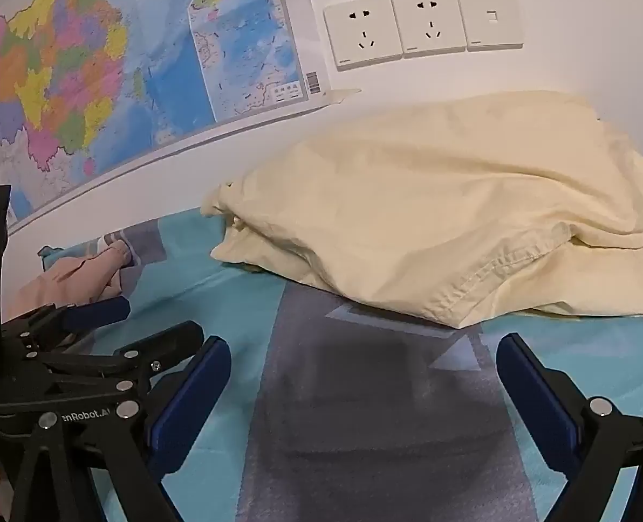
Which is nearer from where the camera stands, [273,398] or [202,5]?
[273,398]

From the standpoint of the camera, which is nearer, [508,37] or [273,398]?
[273,398]

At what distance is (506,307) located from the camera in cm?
20.3

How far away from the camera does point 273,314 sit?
292mm

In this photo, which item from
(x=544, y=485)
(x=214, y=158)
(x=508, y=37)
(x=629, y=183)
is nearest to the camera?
(x=544, y=485)

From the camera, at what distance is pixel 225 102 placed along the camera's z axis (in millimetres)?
406

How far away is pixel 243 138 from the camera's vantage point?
428mm

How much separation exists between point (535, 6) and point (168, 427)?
54.0cm

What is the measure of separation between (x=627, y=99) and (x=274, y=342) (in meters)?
0.599

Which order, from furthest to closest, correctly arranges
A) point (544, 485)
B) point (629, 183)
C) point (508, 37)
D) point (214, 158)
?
point (214, 158), point (508, 37), point (629, 183), point (544, 485)

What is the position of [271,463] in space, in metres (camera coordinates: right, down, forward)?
(-0.036, 0.132, 0.189)

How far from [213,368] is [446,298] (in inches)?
6.05

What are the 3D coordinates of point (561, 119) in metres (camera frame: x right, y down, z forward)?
(0.250, -0.151, 0.261)

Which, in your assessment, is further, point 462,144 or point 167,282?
point 167,282

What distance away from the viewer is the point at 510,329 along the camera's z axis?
212mm

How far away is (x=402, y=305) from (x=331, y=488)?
13.0cm

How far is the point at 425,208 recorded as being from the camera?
0.839 feet

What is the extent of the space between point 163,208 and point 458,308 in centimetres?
46.4

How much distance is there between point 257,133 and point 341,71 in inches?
5.47

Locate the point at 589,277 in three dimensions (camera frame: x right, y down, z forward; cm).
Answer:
(19.0, 1.4, 18.1)

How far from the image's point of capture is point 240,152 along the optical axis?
0.437m

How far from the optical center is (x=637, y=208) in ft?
0.619

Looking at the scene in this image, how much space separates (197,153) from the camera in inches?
17.51
